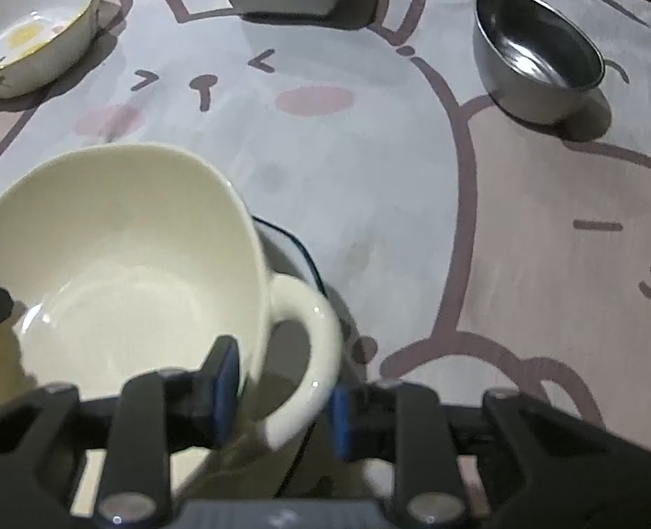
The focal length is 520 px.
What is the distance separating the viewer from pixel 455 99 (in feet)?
1.08

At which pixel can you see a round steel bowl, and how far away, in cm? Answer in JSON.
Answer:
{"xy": [537, 57], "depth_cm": 34.2}

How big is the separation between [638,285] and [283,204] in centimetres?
21.2

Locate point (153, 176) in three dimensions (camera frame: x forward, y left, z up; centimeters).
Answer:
(19.4, 6.7, 3.4)

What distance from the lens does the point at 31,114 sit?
0.33m

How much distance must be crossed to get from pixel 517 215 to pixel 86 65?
32.6 centimetres

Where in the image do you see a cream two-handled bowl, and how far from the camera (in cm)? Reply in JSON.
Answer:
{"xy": [113, 282], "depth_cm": 20.8}

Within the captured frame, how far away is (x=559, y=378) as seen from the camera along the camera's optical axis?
0.24 meters

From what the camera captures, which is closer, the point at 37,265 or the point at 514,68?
the point at 37,265

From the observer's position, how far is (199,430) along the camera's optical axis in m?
0.09

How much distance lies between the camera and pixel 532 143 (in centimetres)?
31.1

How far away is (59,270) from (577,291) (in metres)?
0.26

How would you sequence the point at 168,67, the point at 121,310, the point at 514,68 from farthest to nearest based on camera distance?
the point at 168,67, the point at 514,68, the point at 121,310

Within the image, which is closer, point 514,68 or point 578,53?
point 514,68

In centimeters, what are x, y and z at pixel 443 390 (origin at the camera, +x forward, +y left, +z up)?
(23.7, -5.6, -5.9)

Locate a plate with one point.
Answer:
(292,246)

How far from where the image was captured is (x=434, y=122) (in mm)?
318

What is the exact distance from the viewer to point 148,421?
3.05 inches

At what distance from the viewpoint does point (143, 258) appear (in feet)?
0.68

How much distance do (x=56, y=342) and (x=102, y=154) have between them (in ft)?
0.27
